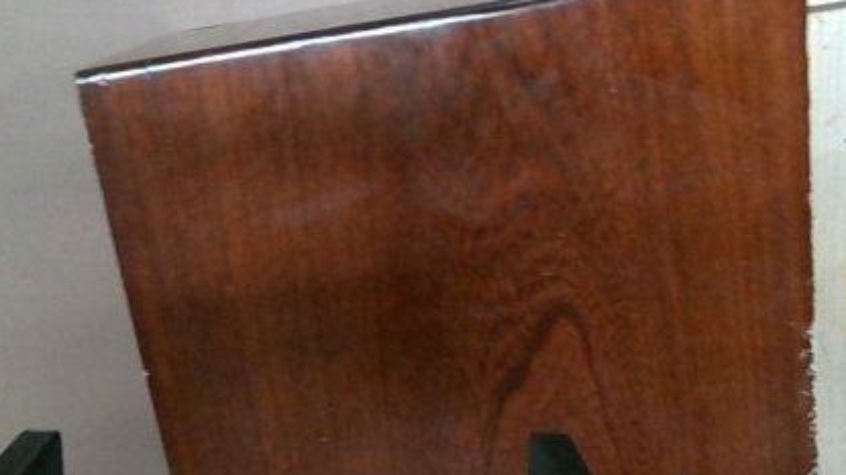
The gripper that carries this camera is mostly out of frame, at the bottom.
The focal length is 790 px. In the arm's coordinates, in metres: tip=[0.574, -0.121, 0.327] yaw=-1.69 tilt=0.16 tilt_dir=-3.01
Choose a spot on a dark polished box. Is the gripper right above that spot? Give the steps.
Dark polished box: at (463, 296)
Spot straight below the gripper: (303, 249)
Error right in the picture ≈ 0.059 m
Error up in the picture ≈ -0.021 m
Picture right, in the arm's axes = (cos(yaw), sin(yaw)) = (cos(-1.69), sin(-1.69)) = (-0.119, -0.993)
Picture up, in the arm's axes = (-sin(yaw), cos(yaw)) = (0.993, -0.119)
Move = error right × picture right + error up × picture up = 0.059 × (-0.119, -0.993) + (-0.021) × (0.993, -0.119) = (-0.028, -0.056) m
Target = tip + move = (0.574, -0.121) + (-0.028, -0.056) = (0.546, -0.177) m
Distance to move = √((-0.028)² + (-0.056)²) = 0.063 m
Lined up (within 0.02 m)? 0.063 ≥ 0.02, so no
